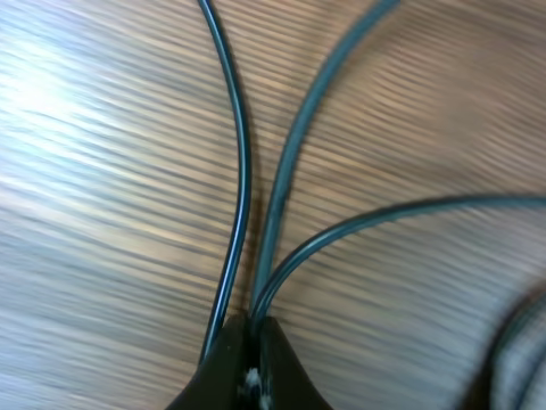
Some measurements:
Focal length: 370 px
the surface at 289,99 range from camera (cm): 10.4
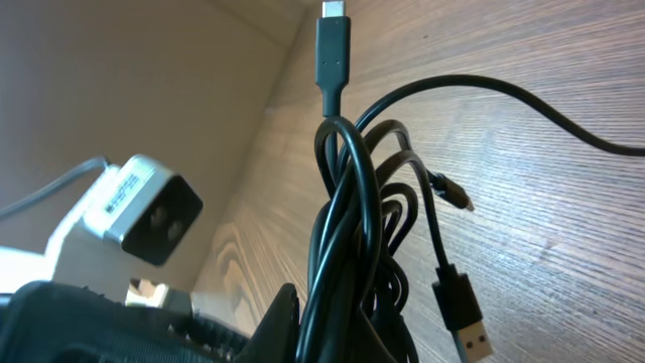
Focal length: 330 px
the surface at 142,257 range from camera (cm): 15.7
